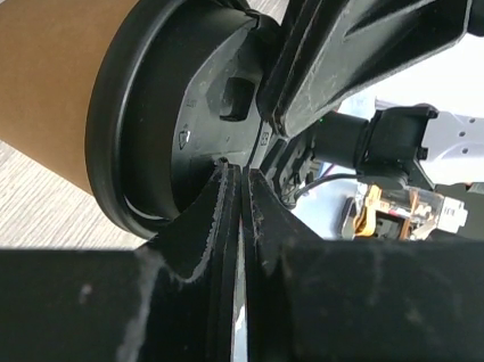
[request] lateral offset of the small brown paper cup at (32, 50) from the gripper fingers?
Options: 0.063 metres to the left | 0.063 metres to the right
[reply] 0.063 metres to the left
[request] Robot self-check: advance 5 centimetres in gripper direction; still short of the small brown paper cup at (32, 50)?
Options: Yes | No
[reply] No
